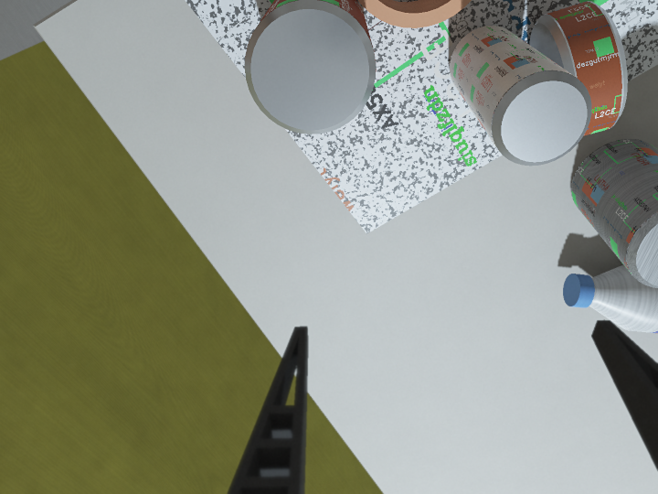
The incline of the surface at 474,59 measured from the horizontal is 90 deg.
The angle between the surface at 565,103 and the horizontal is 0 deg.
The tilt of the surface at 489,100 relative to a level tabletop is 90 deg.
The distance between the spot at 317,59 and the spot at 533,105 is 11.8cm.
